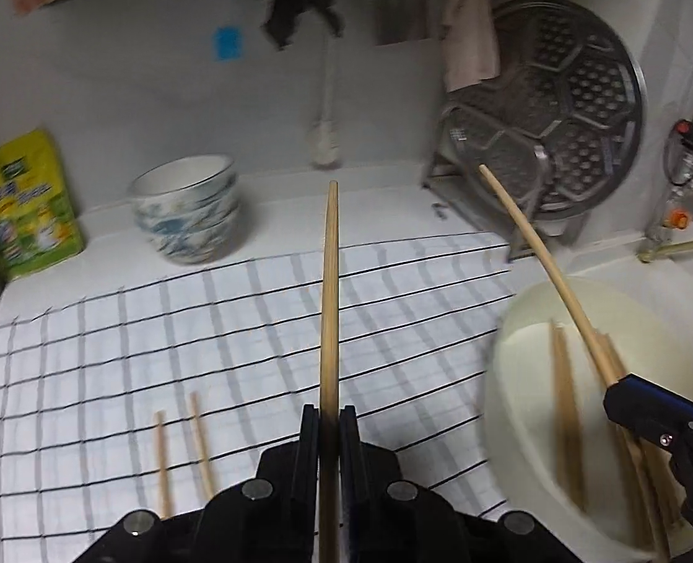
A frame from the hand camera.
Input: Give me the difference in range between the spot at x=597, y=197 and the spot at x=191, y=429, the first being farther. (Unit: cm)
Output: approximately 10.2 centimeters
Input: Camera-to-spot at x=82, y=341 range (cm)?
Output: approximately 30.2 centimeters
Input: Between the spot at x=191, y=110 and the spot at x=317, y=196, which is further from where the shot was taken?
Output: the spot at x=317, y=196
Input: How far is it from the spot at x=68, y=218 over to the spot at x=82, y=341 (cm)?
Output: approximately 19.1 centimeters
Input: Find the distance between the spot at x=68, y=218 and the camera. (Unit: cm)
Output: approximately 38.5 centimeters
